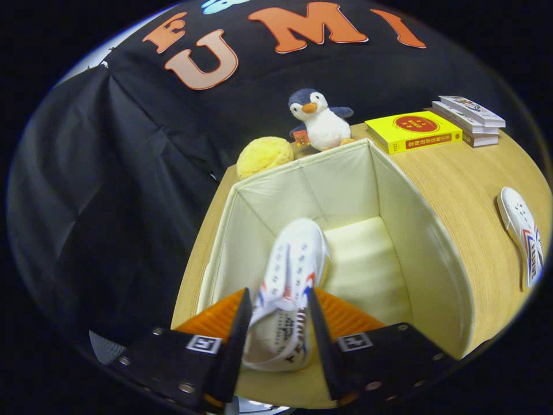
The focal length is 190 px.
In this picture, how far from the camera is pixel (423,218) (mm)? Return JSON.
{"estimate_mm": 119}
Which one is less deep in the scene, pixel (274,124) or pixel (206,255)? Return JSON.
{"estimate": "pixel (206,255)"}
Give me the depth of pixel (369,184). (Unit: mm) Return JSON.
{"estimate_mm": 244}
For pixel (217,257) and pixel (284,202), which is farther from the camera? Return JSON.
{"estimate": "pixel (284,202)"}
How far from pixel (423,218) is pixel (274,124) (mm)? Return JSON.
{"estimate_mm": 746}
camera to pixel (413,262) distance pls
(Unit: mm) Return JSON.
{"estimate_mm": 157}
